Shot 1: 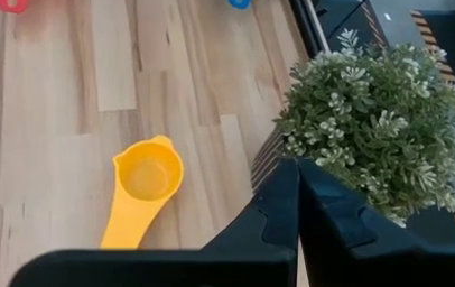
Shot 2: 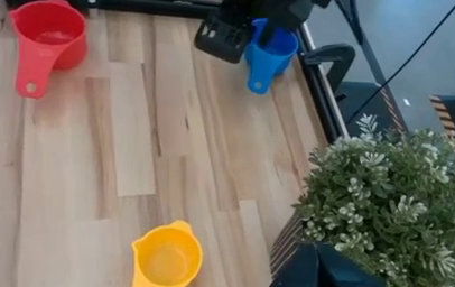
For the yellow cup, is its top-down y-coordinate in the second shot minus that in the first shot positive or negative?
positive

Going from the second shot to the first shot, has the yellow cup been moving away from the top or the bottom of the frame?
the bottom

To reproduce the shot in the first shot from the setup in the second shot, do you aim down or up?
down

